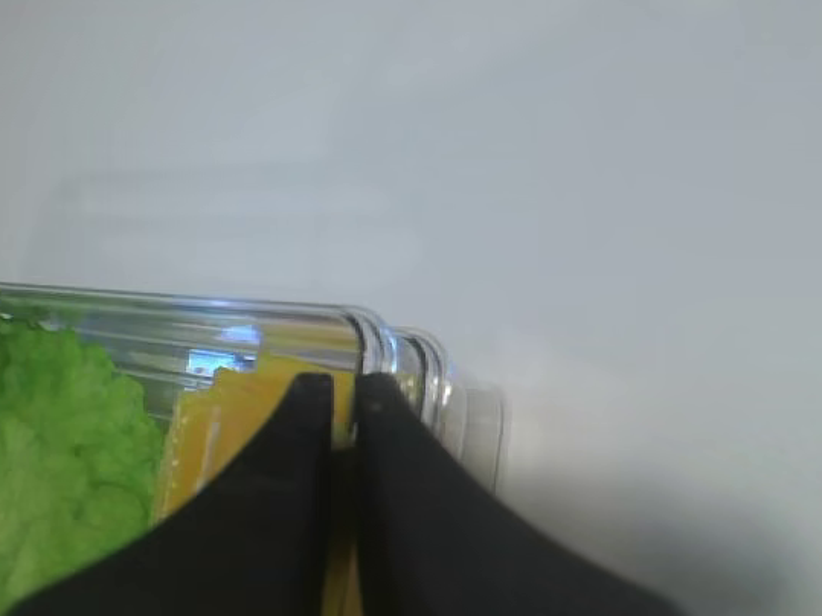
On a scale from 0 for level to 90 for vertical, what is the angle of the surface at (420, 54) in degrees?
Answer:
0 deg
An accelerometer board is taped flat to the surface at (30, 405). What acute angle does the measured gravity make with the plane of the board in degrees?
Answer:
85 deg
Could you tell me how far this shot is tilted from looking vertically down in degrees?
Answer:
32 deg
